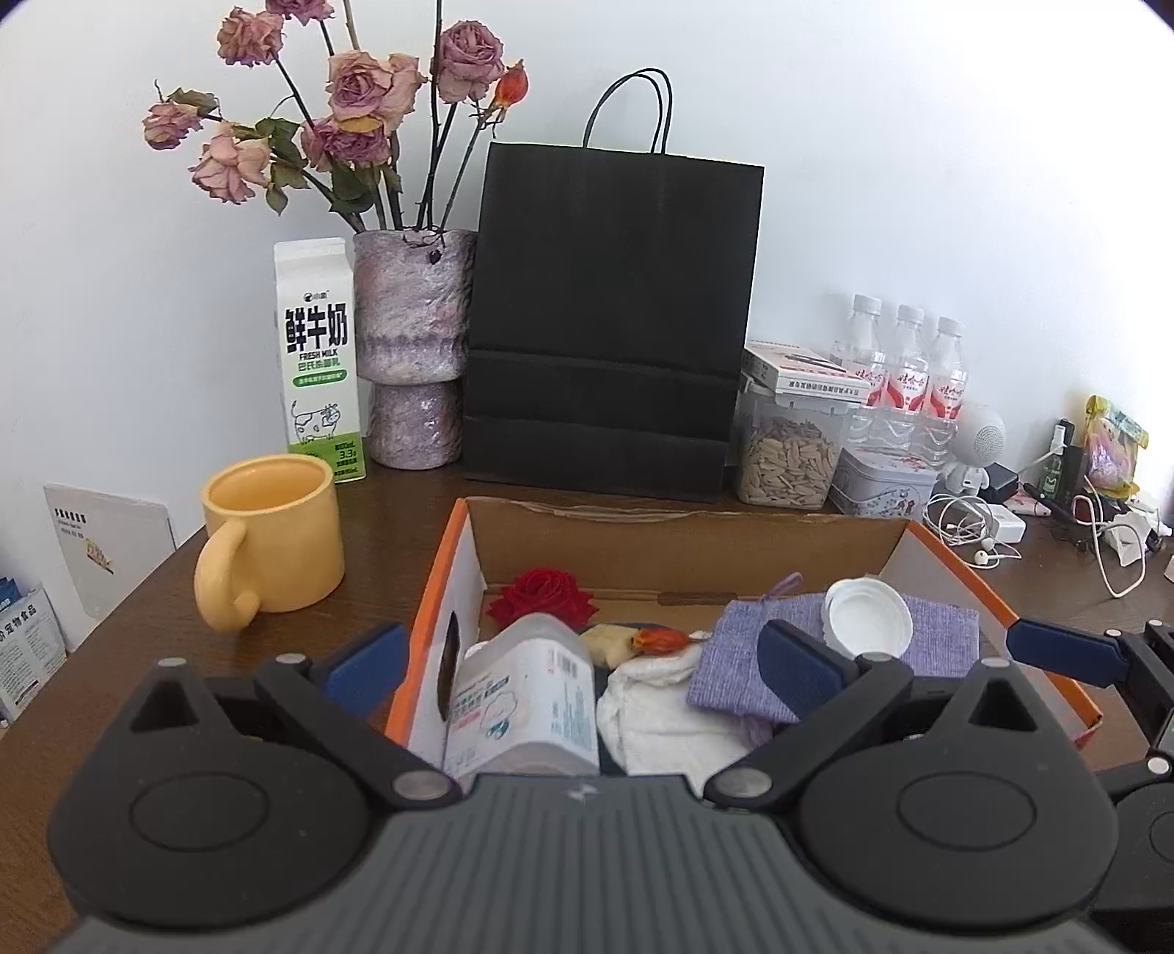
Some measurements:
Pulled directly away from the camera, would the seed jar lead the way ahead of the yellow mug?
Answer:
yes
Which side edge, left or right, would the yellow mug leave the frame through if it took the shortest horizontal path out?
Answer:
left
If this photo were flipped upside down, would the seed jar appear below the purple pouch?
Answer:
yes
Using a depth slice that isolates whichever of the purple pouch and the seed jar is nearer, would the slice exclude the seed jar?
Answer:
yes
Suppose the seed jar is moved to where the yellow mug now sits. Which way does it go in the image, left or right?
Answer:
left
